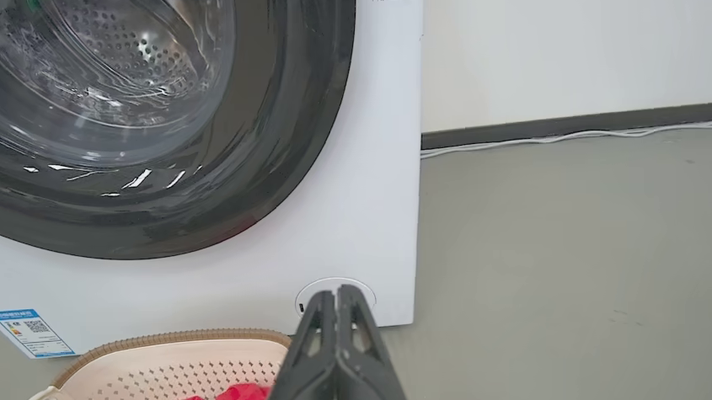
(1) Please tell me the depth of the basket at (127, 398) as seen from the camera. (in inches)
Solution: 19.2 inches
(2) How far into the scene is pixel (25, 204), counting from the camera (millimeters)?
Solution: 395 millimeters
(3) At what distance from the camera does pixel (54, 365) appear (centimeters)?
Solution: 58.3 centimeters
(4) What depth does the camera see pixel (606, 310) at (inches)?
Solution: 22.8 inches
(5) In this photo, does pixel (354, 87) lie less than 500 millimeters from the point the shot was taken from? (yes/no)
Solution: yes
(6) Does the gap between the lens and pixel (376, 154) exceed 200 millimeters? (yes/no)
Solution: yes
